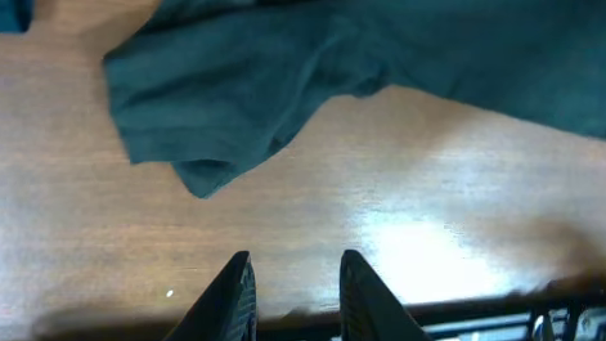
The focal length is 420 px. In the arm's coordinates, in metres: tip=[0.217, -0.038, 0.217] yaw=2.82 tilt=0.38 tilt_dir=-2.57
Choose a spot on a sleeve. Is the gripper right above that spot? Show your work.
Sleeve: at (224, 112)
Spot straight below the gripper: (229, 128)
Gap right in the image ≈ -0.003 m
Gap up in the image ≈ 0.011 m
Image right, in the arm's axes = (cos(yaw), sin(yaw)) = (cos(2.82), sin(2.82)) = (-0.949, 0.316)
Image up, in the arm's axes = (-sin(yaw), cos(yaw)) = (-0.316, -0.949)
Move = gap right * image right + gap up * image up = -0.003 * (-0.949, 0.316) + 0.011 * (-0.316, -0.949) = (-0.001, -0.011) m
Goal = tip + move = (0.217, -0.038) + (-0.001, -0.011) = (0.216, -0.049) m
Distance to move = sqrt((-0.001)^2 + (-0.011)^2) = 0.011 m
Lined up (within 0.02 m)? 0.011 < 0.02, so yes
